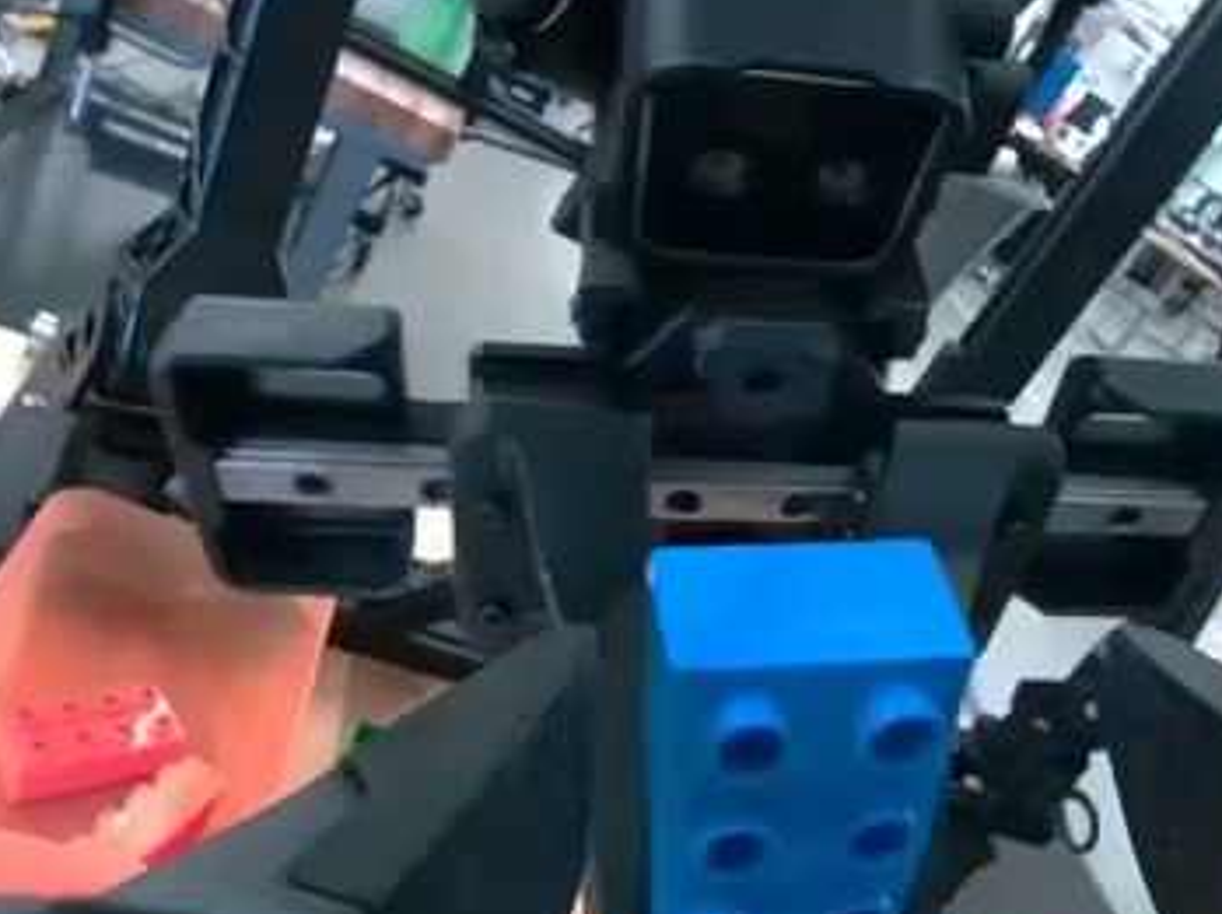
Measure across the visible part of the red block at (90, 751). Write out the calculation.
Real span ≈ 3.7 cm
Opposite edges: (79, 697), (97, 786)
Apparent span = √((97 - 79)² + (786 - 697)²) = 91 px
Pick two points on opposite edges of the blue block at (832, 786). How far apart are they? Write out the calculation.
Real span ≈ 3.2 cm
Opposite edges: (649, 786), (943, 786)
Apparent span = 943 - 649 = 294 px
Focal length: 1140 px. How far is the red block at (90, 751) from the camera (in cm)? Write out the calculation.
Depth = focal length × real span / apparent span = 1140 × 3.7 / 91 = 46.4 cm
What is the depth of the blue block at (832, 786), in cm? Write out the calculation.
Depth = focal length × real span / apparent span = 1140 × 3.2 / 294 = 12.4 cm
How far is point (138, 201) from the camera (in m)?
2.240
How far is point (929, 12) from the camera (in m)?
0.177
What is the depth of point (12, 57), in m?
2.293
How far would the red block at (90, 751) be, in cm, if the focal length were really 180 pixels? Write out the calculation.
Depth = focal length × real span / apparent span = 180 × 3.7 / 91 = 7.3 cm
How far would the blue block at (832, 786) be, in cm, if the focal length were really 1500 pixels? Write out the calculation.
Depth = focal length × real span / apparent span = 1500 × 3.2 / 294 = 16.3 cm
